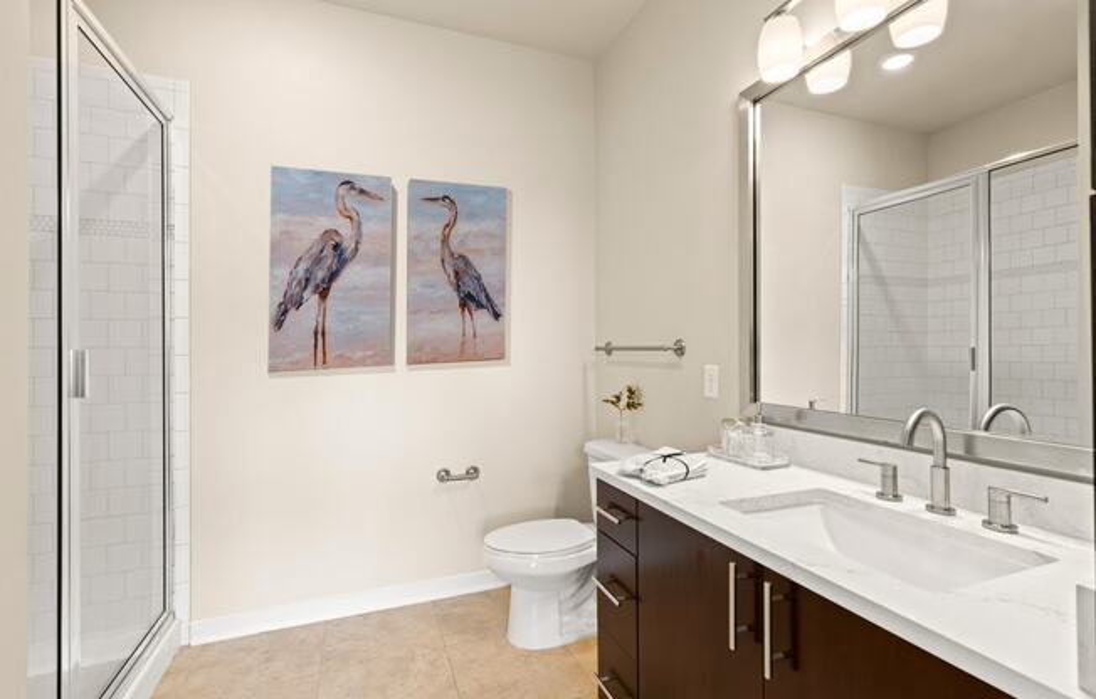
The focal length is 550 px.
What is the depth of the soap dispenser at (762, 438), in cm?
155.4
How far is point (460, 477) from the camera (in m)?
2.49
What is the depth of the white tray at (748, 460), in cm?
152.3
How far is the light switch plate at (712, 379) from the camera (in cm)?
190.5
